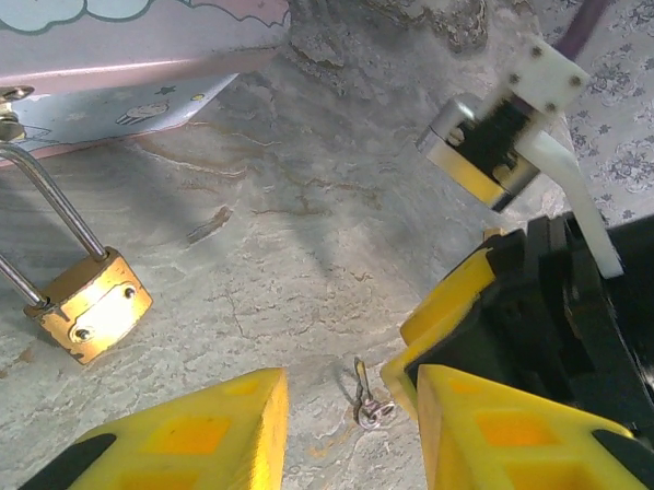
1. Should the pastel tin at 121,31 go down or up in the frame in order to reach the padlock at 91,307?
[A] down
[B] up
[A] down
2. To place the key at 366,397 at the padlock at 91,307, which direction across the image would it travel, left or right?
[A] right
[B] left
[B] left
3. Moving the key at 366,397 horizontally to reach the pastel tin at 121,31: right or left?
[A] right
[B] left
[B] left
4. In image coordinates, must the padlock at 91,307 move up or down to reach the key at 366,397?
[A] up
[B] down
[B] down
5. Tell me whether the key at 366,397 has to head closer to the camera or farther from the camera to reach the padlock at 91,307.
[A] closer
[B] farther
[A] closer
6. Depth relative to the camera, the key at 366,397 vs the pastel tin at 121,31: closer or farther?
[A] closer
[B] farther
[B] farther
